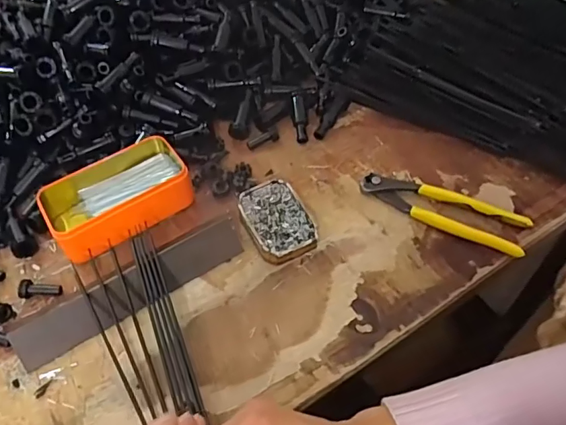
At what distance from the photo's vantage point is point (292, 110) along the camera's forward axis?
58.2cm

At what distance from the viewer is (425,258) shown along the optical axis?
1.573ft

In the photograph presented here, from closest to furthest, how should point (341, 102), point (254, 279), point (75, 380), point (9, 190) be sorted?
point (75, 380), point (254, 279), point (9, 190), point (341, 102)

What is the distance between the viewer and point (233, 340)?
1.423 ft

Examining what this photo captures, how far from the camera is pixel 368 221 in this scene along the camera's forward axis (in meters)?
0.507

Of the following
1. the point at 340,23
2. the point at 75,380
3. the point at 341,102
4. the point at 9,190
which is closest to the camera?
the point at 75,380

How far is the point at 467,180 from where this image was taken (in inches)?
20.64

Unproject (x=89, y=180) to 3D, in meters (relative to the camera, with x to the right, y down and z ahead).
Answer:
(-0.209, -0.035, 0.514)

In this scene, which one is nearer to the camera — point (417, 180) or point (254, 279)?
point (254, 279)

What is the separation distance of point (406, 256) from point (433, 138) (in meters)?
0.163

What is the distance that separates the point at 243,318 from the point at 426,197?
0.227m

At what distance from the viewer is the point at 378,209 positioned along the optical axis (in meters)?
0.512

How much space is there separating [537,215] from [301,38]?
13.51 inches

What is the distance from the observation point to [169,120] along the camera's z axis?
0.556 meters

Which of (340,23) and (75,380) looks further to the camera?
(340,23)

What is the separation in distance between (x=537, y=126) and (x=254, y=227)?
0.330 m

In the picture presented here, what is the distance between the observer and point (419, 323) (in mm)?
442

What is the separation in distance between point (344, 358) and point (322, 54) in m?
0.401

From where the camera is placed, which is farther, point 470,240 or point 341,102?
point 341,102

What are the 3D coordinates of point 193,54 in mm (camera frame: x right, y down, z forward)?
(-112, -197, 593)

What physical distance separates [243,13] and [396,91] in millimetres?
227

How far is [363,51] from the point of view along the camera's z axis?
0.636 m

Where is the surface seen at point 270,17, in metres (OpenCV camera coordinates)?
(-0.016, -0.254, 0.623)
